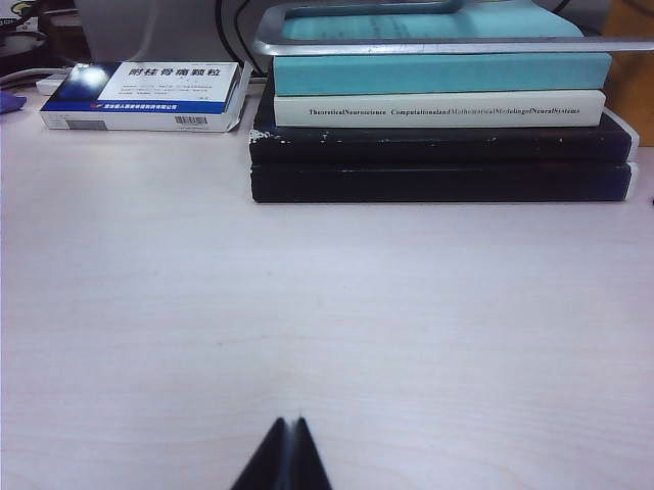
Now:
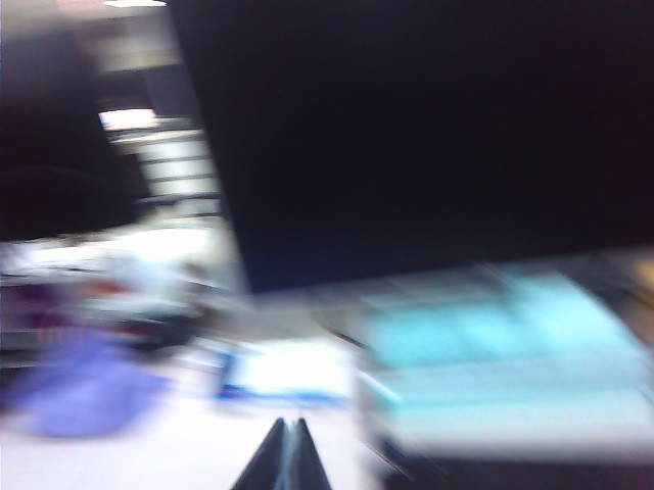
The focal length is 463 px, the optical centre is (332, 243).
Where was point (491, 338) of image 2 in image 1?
[417, 27]
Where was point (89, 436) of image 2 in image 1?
out of view
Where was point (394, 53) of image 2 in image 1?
out of view
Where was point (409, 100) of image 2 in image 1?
out of view
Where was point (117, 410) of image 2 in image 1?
out of view
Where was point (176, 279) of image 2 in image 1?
out of view
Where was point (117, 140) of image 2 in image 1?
out of view
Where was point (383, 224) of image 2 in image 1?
out of view
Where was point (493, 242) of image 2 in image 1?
out of view
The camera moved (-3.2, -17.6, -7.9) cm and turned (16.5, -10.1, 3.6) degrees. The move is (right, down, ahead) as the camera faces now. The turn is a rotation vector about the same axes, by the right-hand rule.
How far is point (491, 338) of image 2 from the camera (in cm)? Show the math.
Match in image 1: (417, 27)
Lens distortion: small
With the camera's turn undone = (417, 27) rotated by (-16.5, 10.1, -3.6) degrees = (485, 161)
Parallax in y = 161 - 338 = -177 px
Pixels from centre = 161 - 243 = -82 px
Depth = (focal length * move down - pixels from centre * move ahead) / parallax = (463 * (-17.6) - (-82) * (-7.9)) / (-177) = (-8148.8 - 647.8) / (-177) = -8796.6 / (-177) = 49.7 cm
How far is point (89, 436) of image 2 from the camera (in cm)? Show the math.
Match in image 1: out of view, so can't triangulate
Depth by eye ~ 60.7 cm
